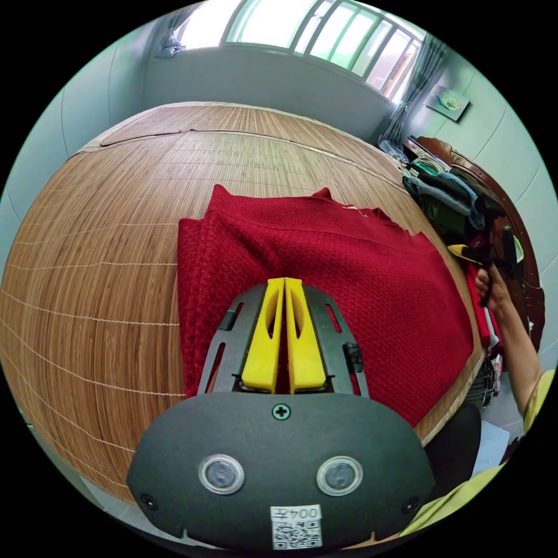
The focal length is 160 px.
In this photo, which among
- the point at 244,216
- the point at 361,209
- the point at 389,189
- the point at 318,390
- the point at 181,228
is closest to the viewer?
the point at 318,390

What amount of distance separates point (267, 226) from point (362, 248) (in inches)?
5.41

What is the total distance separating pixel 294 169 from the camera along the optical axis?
31.2 centimetres

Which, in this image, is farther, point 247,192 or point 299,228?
point 247,192

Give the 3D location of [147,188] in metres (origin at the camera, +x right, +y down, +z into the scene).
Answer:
(-0.223, -0.160, 0.189)

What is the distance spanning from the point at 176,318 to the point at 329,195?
29.2 centimetres

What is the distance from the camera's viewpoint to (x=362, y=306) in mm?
171

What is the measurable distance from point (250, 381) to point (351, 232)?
0.234 m

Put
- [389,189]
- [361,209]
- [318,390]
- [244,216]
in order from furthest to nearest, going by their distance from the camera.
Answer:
[389,189] → [361,209] → [244,216] → [318,390]

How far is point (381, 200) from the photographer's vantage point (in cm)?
38.8

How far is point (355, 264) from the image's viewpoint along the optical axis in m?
0.186

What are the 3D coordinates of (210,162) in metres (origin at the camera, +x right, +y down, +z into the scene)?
(-0.141, -0.241, 0.254)

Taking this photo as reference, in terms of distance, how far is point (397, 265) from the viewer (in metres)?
0.223

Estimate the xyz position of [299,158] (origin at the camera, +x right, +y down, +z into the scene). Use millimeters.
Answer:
(47, -326, 350)

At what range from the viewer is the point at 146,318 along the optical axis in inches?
5.04

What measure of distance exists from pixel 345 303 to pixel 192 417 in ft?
0.547

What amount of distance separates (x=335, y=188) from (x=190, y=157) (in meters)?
0.327

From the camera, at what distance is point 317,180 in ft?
1.036

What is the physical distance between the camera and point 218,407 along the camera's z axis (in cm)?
4.5

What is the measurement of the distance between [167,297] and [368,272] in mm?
230

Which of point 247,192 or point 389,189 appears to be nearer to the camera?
point 247,192

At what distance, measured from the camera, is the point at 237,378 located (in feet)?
0.207

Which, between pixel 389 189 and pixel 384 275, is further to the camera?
pixel 389 189
